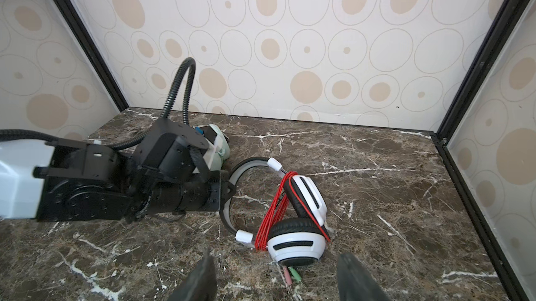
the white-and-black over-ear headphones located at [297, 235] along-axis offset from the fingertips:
158 mm
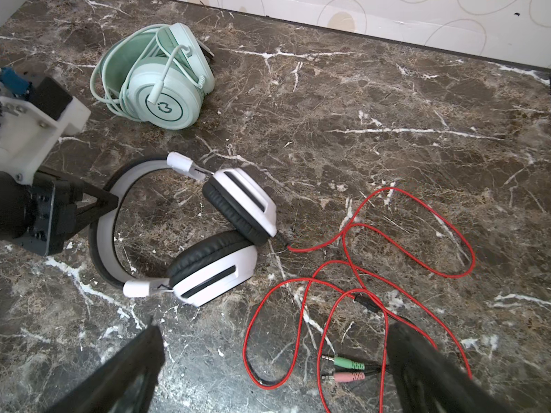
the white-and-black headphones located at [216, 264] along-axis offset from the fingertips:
105 mm
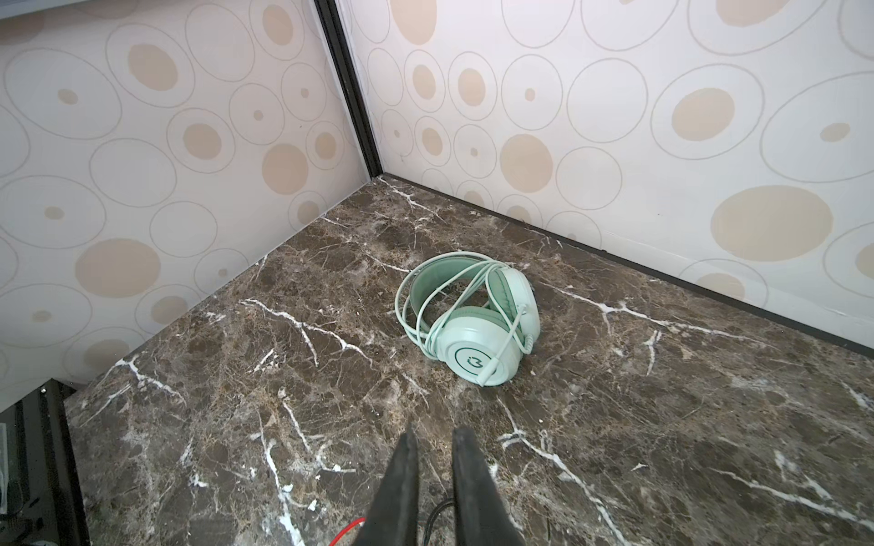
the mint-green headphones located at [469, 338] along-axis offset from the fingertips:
212 mm
